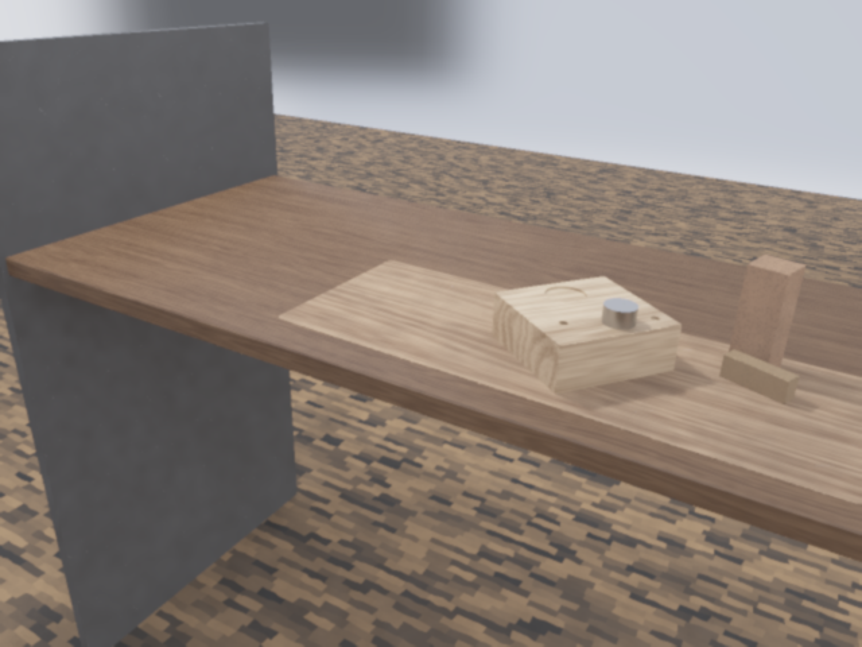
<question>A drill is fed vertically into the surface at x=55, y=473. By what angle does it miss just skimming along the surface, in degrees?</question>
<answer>1°</answer>
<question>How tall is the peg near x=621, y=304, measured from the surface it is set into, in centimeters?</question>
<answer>2.1cm</answer>
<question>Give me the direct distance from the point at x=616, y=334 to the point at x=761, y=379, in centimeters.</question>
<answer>16.3cm</answer>
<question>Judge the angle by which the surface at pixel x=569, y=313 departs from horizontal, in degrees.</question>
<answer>0°</answer>
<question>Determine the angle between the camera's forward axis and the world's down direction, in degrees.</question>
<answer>65°</answer>
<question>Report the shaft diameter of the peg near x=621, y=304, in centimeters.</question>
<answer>3.8cm</answer>
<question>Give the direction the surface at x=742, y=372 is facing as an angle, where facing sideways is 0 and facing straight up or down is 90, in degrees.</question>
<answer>0°</answer>
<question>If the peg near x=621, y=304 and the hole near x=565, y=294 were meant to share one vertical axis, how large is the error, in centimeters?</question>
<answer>8.9cm</answer>
